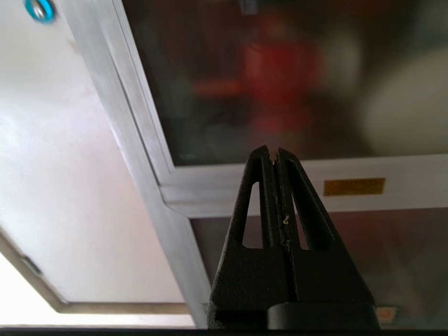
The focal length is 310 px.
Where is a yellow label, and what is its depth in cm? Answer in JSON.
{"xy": [366, 185], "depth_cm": 47.8}
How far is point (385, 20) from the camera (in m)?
0.341
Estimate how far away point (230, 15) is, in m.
0.343
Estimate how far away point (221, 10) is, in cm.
33.9
